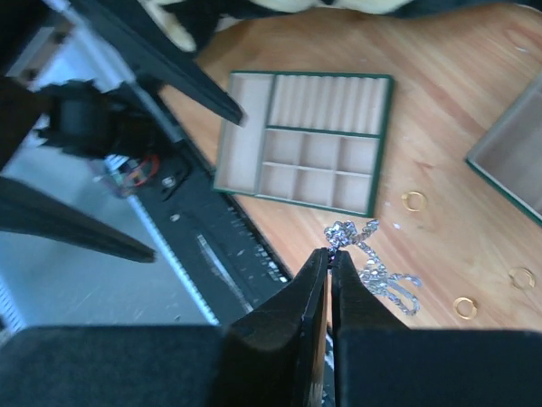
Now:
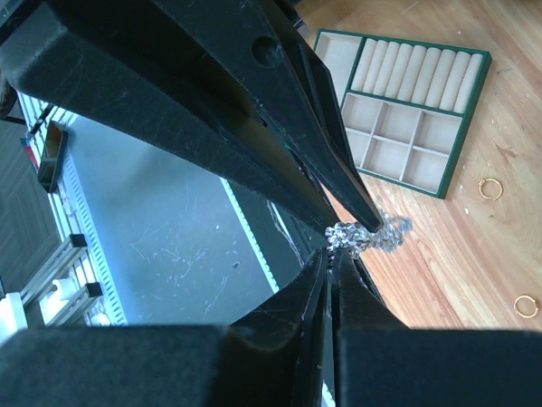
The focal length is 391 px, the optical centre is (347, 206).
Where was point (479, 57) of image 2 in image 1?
[383, 81]
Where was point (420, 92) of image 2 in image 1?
[335, 119]
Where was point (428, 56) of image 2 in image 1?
[337, 85]
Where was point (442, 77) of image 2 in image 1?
[353, 103]
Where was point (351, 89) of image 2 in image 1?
[269, 124]
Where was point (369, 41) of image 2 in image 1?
[280, 77]
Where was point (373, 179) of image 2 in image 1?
[304, 209]
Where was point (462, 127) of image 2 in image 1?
[379, 147]
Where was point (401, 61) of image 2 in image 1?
[313, 92]
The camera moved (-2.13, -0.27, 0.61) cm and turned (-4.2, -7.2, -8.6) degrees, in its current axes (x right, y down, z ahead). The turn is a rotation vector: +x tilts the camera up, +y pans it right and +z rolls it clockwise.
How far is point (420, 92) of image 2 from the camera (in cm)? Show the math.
In image 1: (335, 119)
Lens distortion: small
With the camera's turn undone = (335, 119) rotated by (4.2, 7.2, 8.6) degrees = (400, 91)
Parallax in x = 400 − 420 = -20 px
Pixels from centre = 400 − 347 = 53 px
Depth = (focal length × move right − pixels from centre × move ahead) ÷ parallax = (391 × (-2.13) − 53 × 0.61) ÷ (-20) = (-832.83 − 32.33) ÷ (-20) = -865.16 ÷ (-20) = 43.3 cm
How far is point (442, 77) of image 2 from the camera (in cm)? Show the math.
In image 1: (353, 103)
Lens distortion: small
With the camera's turn undone = (353, 103) rotated by (4.2, 7.2, 8.6) degrees = (421, 76)
Parallax in x = 421 − 442 = -21 px
Pixels from centre = 421 − 347 = 74 px
Depth = (focal length × move right − pixels from centre × move ahead) ÷ parallax = (391 × (-2.13) − 74 × 0.61) ÷ (-21) = (-832.83 − 45.14) ÷ (-21) = -877.97 ÷ (-21) = 41.8 cm
